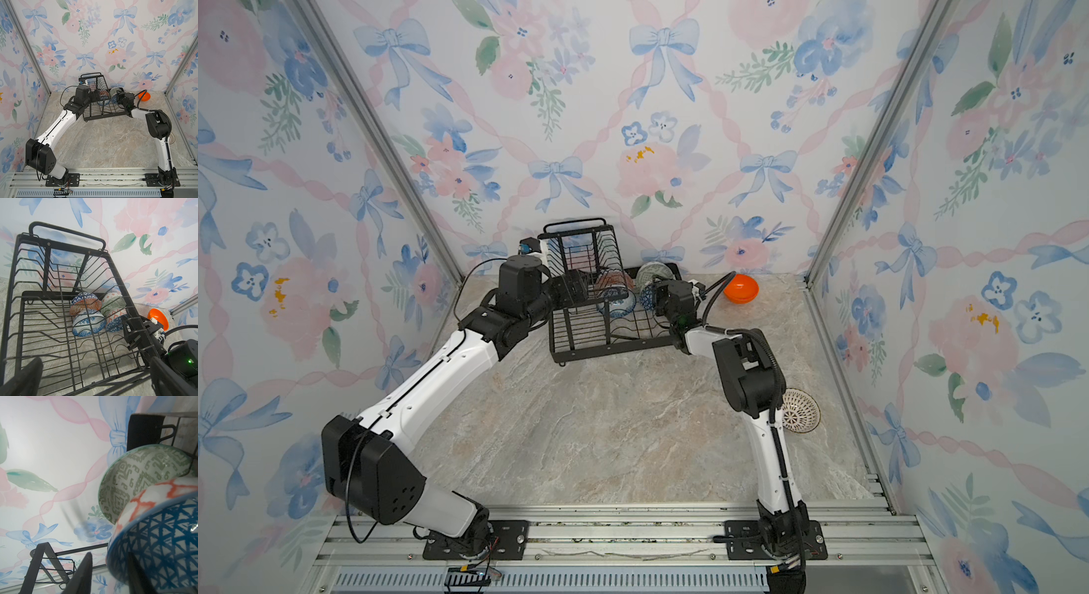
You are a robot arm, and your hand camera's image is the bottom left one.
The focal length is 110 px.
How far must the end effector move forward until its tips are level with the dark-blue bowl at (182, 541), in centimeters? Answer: 3.1 cm ahead.
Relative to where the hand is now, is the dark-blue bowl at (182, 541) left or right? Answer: Confirmed: right.
